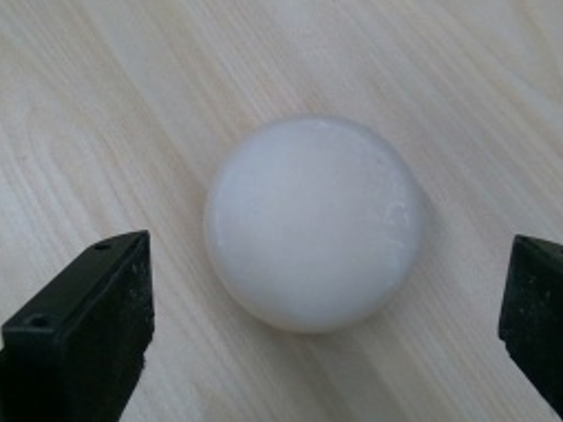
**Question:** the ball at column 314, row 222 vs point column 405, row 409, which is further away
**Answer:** Point column 405, row 409

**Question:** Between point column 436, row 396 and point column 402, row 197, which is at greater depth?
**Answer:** Point column 436, row 396

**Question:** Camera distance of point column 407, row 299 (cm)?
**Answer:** 16.9 cm

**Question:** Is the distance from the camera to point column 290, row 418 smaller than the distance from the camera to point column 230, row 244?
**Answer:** No

